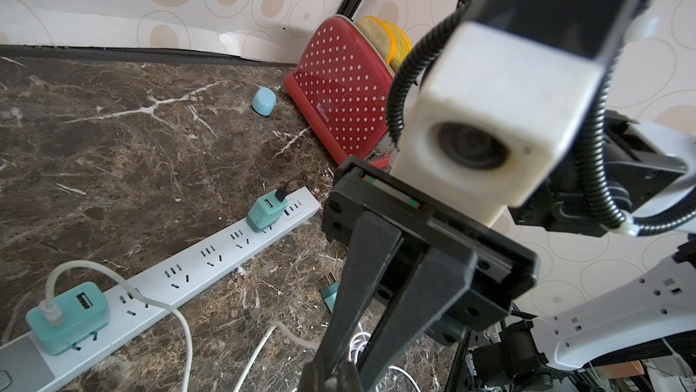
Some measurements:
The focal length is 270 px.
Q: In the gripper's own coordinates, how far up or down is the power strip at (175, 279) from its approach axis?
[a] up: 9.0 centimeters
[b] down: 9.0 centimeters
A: b
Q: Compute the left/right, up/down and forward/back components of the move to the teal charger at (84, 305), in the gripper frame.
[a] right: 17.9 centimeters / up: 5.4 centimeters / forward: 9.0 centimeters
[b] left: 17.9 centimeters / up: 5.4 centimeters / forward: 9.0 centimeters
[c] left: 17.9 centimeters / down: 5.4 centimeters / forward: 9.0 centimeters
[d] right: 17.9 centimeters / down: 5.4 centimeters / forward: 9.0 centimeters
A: c
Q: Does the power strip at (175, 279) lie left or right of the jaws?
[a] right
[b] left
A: b
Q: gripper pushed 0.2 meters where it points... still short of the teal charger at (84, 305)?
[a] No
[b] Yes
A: a
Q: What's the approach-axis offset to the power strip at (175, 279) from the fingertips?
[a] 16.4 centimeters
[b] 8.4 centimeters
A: a
